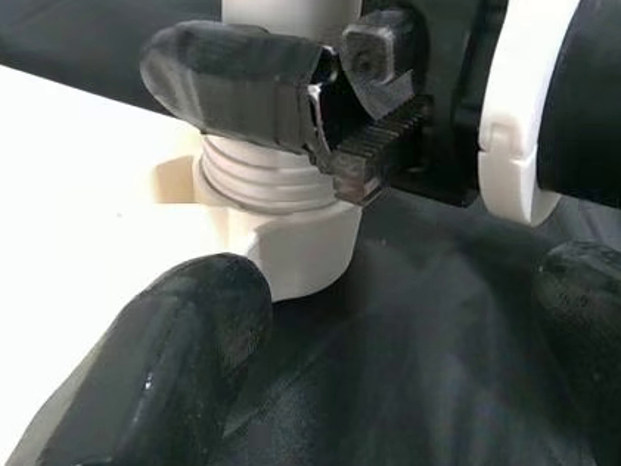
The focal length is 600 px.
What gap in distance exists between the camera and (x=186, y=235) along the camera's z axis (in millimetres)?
173

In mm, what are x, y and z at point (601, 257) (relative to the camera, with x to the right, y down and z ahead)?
(41, 3, 82)

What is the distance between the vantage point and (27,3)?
35.8 cm

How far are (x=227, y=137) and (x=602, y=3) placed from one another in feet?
0.287

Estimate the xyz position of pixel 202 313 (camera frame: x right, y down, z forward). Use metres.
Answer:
(-0.013, 0.010, 0.076)

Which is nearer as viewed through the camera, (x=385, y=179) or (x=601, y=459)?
(x=601, y=459)

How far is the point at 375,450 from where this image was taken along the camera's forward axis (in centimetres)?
16.9

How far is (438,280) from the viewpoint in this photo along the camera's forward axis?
22.3 cm

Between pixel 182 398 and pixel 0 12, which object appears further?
pixel 0 12

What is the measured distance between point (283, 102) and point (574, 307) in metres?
0.068

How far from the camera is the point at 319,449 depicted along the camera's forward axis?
168mm

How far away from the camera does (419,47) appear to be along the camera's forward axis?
116 mm

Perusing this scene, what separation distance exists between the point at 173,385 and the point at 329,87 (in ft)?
0.229

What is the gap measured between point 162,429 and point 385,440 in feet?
0.405

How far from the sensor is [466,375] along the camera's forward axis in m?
0.192

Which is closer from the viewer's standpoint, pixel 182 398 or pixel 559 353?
pixel 182 398

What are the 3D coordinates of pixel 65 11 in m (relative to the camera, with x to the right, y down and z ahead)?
(-0.139, -0.127, 0.353)

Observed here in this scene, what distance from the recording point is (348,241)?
195 millimetres

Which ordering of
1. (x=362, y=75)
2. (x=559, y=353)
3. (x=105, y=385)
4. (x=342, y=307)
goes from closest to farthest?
(x=105, y=385)
(x=559, y=353)
(x=362, y=75)
(x=342, y=307)

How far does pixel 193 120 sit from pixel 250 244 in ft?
0.120

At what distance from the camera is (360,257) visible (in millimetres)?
228

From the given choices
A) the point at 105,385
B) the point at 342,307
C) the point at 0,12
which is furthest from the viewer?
the point at 0,12
